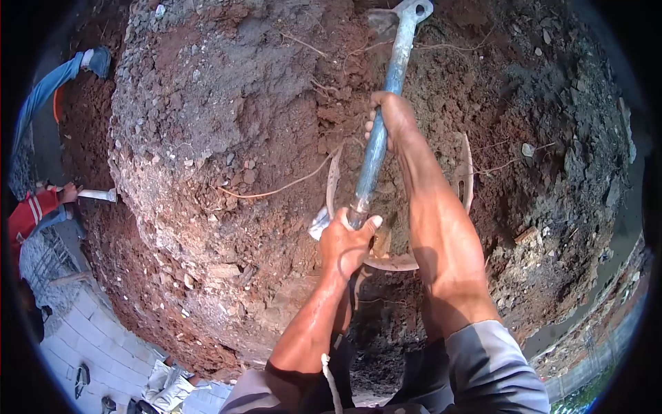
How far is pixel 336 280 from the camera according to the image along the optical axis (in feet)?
0.984

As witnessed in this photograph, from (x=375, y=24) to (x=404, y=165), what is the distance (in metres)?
0.348

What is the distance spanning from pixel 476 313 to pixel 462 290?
4.4 cm

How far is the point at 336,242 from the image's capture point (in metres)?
0.323

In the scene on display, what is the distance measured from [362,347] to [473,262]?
0.520 m

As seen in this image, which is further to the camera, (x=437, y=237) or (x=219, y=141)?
(x=219, y=141)

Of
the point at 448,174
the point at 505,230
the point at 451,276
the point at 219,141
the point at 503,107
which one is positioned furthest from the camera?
the point at 448,174

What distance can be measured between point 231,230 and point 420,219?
0.403 metres

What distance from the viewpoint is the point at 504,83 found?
0.351 m

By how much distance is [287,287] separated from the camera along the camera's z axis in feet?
2.197

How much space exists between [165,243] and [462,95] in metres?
0.903

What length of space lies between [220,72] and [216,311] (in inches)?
25.78

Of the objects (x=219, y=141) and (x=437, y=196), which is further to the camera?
(x=219, y=141)

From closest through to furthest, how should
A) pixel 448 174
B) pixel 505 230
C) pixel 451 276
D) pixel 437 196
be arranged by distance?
pixel 451 276 < pixel 437 196 < pixel 505 230 < pixel 448 174

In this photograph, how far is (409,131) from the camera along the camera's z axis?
278mm

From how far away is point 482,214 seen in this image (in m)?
0.527

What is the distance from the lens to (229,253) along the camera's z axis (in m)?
0.495

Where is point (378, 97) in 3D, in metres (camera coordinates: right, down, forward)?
(0.071, -0.171, 0.299)

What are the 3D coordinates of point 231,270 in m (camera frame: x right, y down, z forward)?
(-0.276, 0.174, 0.513)

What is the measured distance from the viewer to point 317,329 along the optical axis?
0.911 ft

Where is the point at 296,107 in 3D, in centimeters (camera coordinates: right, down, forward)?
(-7.9, -20.6, 40.8)

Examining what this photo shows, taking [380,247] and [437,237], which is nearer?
[437,237]

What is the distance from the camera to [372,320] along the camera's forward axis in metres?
0.610
